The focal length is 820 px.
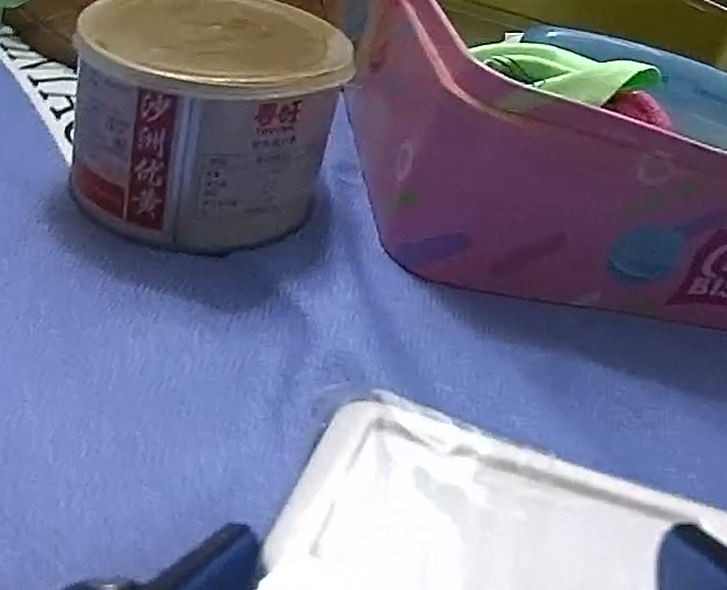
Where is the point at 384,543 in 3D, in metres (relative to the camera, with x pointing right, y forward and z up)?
(0.003, 0.141, -0.044)

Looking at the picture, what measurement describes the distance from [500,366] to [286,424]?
0.07m

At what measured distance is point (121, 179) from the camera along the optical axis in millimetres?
228

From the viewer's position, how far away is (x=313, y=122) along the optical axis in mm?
234

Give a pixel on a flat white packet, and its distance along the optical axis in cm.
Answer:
(485,552), 14.4 cm

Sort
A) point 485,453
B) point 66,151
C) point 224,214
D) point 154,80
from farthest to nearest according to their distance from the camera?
point 66,151
point 224,214
point 154,80
point 485,453

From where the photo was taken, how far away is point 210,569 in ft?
0.38

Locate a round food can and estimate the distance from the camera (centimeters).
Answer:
(211, 124), 21.5 centimeters

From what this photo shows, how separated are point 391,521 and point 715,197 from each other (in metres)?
0.17

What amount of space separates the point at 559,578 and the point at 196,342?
0.362 feet

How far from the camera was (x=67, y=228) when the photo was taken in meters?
0.23

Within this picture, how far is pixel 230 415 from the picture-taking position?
0.628 ft

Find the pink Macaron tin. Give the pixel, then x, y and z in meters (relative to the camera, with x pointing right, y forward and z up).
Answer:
(562,212), at (0.061, 0.246, 0.026)

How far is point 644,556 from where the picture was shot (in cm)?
14.9

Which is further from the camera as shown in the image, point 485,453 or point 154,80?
point 154,80

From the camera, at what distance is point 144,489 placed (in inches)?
6.61

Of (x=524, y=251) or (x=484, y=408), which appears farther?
(x=524, y=251)

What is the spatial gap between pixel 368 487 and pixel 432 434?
23 millimetres

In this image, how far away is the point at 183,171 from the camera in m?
0.22

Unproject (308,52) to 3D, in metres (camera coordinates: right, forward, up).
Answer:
(-0.018, 0.239, 0.073)
